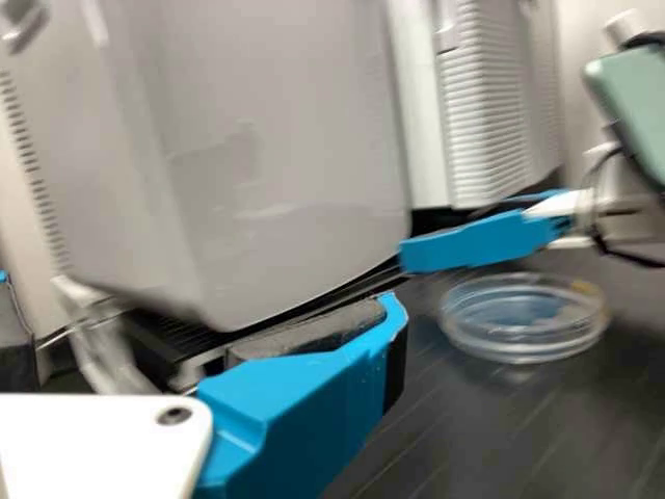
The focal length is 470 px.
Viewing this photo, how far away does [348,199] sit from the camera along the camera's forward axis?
16.20 inches

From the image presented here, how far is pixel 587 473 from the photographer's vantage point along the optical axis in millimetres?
169

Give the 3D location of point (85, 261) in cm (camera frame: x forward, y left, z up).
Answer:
(45.7, 23.6, -1.5)

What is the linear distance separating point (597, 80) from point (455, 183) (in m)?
0.266

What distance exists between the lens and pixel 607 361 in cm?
24.0

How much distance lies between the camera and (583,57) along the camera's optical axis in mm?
683

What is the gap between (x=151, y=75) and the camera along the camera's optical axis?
28.6 cm

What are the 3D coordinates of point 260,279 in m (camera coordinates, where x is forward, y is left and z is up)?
(0.346, 0.051, -0.025)

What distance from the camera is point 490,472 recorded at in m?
0.178

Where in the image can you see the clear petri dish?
(524, 329)

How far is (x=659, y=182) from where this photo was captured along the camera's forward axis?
211 mm

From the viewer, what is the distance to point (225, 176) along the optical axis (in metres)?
0.323

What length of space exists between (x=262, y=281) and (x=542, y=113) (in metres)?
0.470

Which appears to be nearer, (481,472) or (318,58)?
(481,472)

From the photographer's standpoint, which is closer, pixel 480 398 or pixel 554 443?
pixel 554 443

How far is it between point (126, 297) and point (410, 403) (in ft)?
0.933

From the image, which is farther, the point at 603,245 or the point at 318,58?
the point at 318,58

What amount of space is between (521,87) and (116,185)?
445mm
